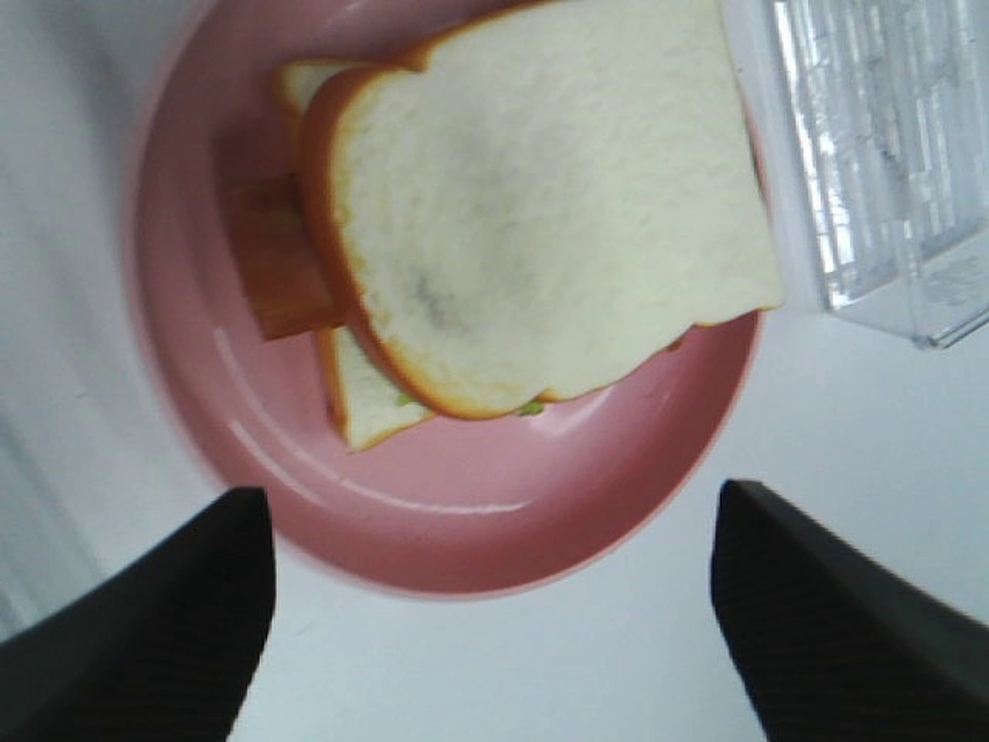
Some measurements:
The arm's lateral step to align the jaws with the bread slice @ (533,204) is 1.2 cm right.
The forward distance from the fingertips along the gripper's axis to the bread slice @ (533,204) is 9.1 cm.
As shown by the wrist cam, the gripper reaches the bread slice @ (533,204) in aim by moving up.
